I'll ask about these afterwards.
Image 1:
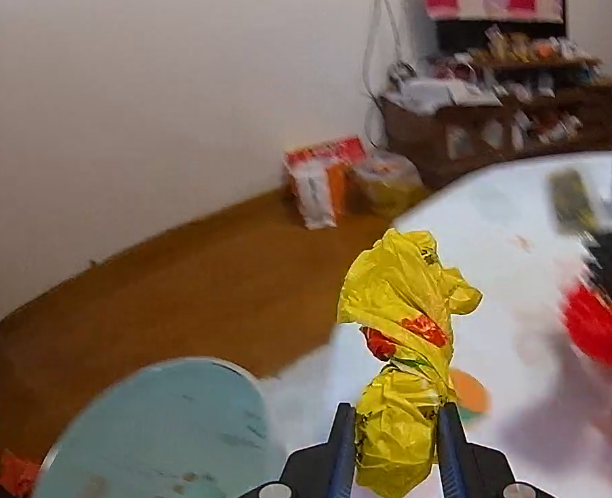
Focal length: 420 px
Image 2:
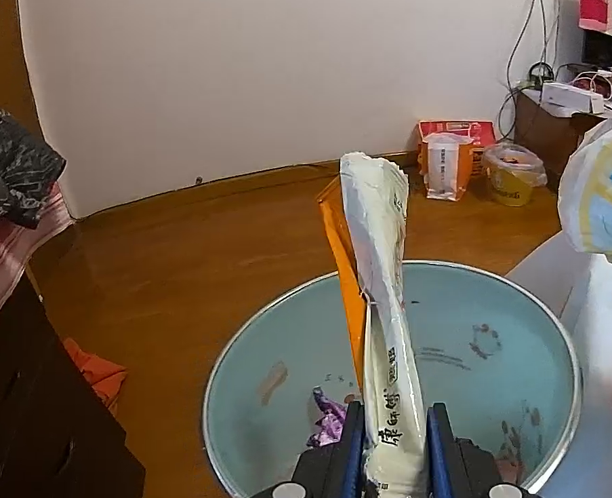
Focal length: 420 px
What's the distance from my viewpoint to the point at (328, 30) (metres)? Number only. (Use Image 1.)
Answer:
1.79
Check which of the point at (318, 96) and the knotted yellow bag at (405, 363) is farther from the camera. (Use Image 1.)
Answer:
point at (318, 96)
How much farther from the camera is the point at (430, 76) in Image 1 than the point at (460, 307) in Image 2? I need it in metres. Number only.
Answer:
1.58
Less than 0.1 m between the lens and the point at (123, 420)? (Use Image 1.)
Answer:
No.
